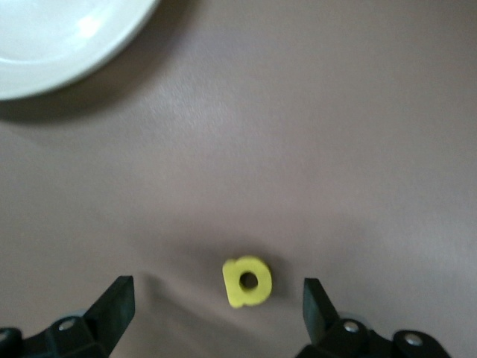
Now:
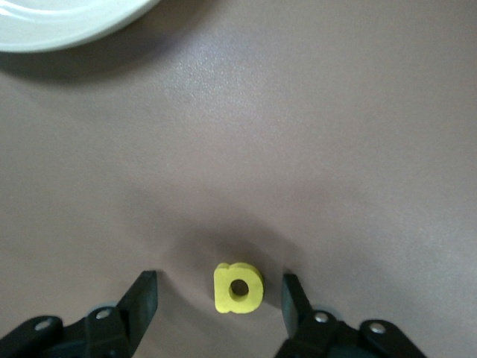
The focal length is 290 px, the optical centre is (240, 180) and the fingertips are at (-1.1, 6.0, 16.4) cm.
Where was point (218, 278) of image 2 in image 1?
[227, 273]
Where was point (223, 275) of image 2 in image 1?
[232, 269]
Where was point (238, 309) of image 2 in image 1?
[251, 300]
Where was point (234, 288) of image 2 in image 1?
[244, 281]
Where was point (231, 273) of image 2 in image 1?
[239, 266]
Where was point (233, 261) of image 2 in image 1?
[240, 255]
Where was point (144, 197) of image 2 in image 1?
[144, 213]
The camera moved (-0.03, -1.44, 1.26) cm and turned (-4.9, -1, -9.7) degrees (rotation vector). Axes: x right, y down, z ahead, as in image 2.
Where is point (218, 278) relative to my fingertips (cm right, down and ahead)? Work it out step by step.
Match in image 1: (227, 273)
Lens distortion: small
With the camera's turn undone = (227, 273) rotated by (4.9, 1, 9.7) degrees = (219, 243)
Shift in y = 243 - 278 = -35 px
Pixels from centre = 243 - 180 = 63 px
Depth = (focal length * move down - pixels from centre * move ahead) / shift = (290 * (-1.44) - 63 * 1.26) / (-35) = (-417.6 - 79.38) / (-35) = -496.98 / (-35) = 14.2 cm
Right of the camera = (x - centre x) * depth / focal length = (218 - 240) * 14.2 / 290 = -1.1 cm
Down from the camera = (y - centre y) * depth / focal length = (278 - 180) * 14.2 / 290 = 4.8 cm
From the fingertips = (right, down, depth) - fingertips = (-1.1, 4.8, 14.2) - (-1.1, 6.0, 16.4) = (0.0, -1.2, -2.2) cm
Between the fingers? maybe
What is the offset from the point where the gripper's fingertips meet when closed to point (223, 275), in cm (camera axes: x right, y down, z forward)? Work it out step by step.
Match in image 1: (232, 269)
Lens distortion: small
With the camera's turn undone = (232, 269) rotated by (4.9, 1, 9.7) degrees = (225, 240)
Shift in y = 240 - 275 = -35 px
Pixels from centre = 240 - 180 = 60 px
Depth = (focal length * move down - pixels from centre * move ahead) / shift = (290 * (-1.44) - 60 * 1.26) / (-35) = (-417.6 - 75.6) / (-35) = -493.2 / (-35) = 14.1 cm
Right of the camera = (x - centre x) * depth / focal length = (223 - 240) * 14.1 / 290 = -0.8 cm
Down from the camera = (y - centre y) * depth / focal length = (275 - 180) * 14.1 / 290 = 4.6 cm
From the fingertips = (right, down, depth) - fingertips = (-0.8, 4.6, 14.1) - (-1.1, 6.0, 16.4) = (0.3, -1.4, -2.3) cm
Between the fingers? maybe
